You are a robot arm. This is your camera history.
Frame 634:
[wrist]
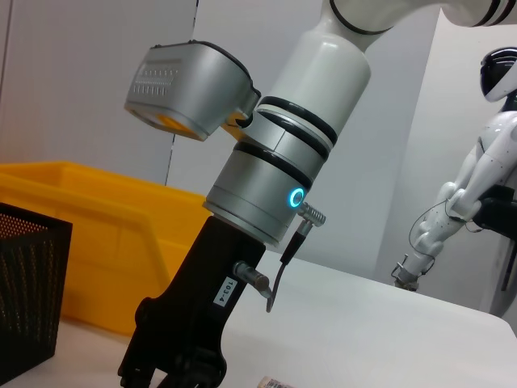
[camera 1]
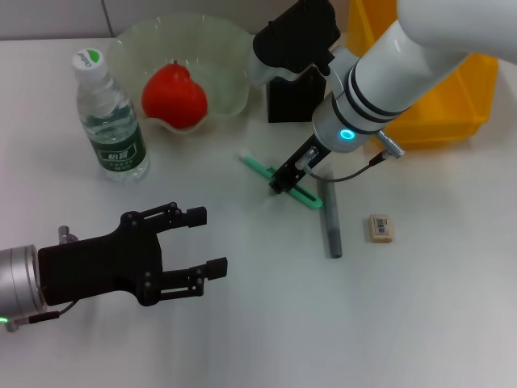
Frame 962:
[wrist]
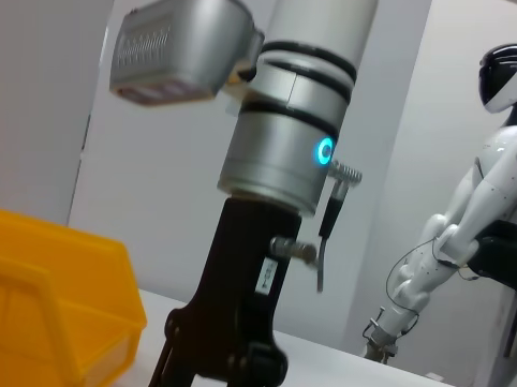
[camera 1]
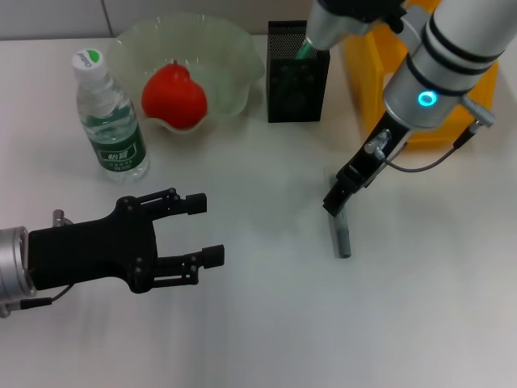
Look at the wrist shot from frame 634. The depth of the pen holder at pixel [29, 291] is 34.9cm.
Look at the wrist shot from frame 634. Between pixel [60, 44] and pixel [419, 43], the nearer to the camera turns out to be pixel [60, 44].
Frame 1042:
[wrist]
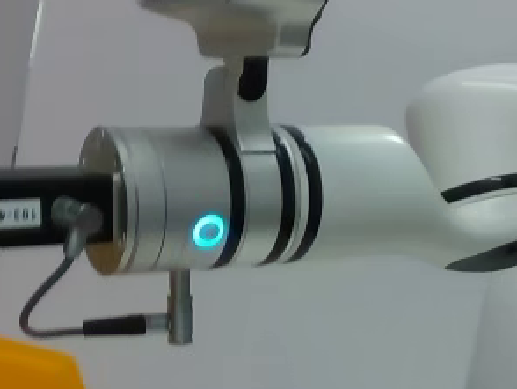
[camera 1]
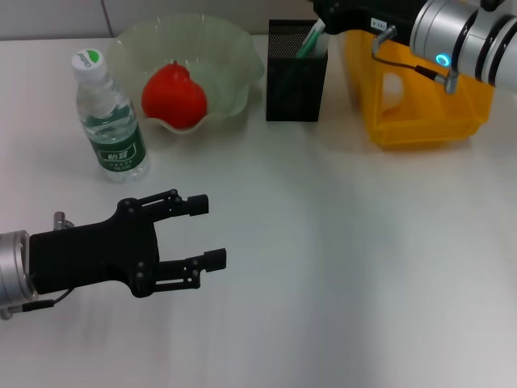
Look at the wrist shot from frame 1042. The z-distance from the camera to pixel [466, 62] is 83.7cm.
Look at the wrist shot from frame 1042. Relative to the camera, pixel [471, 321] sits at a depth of 84.1cm.
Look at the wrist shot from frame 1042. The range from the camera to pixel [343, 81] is 85.0cm.
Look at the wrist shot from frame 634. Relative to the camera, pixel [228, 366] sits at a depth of 43.9cm.
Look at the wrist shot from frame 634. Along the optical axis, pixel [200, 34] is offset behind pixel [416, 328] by 23.6cm.
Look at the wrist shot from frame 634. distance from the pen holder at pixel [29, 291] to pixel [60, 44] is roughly 33.6cm
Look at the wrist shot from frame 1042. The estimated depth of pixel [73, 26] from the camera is 87.9cm.
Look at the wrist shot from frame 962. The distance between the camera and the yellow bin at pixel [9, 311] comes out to 41.6cm.
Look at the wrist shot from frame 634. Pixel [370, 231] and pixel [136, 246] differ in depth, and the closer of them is pixel [136, 246].
